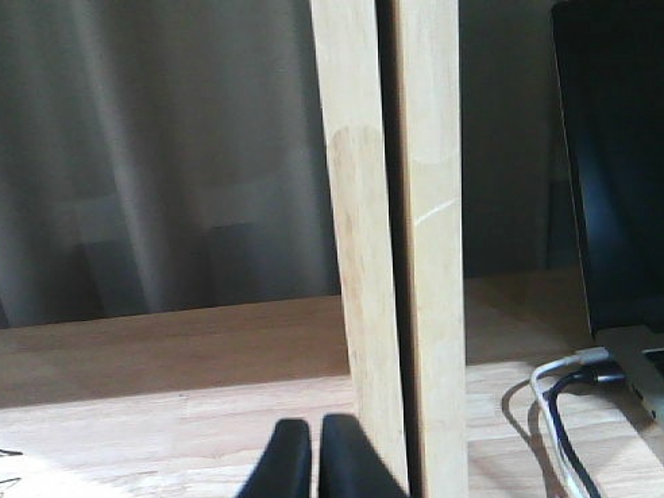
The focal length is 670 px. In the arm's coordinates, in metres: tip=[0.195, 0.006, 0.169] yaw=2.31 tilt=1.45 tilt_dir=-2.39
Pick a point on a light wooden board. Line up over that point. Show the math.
Light wooden board: at (344, 23)
Spot straight below the gripper: below the picture
Error right in the picture ≈ 0.019 m
Error up in the picture ≈ 0.116 m
Picture right, in the arm's axes = (cos(yaw), sin(yaw)) = (cos(2.31), sin(2.31)) = (-0.674, 0.739)
Picture up, in the arm's axes = (-sin(yaw), cos(yaw)) = (-0.739, -0.674)
Move = error right × picture right + error up × picture up = 0.019 × (-0.674, 0.739) + 0.116 × (-0.739, -0.674) = (-0.099, -0.064) m
New position = tip + move = (0.195, 0.006) + (-0.099, -0.064) = (0.096, -0.058) m
Length of the move = √((-0.099)² + (-0.064)²) = 0.118 m
Lined up already (within 0.02 m)? 0.118 ≥ 0.02, so no
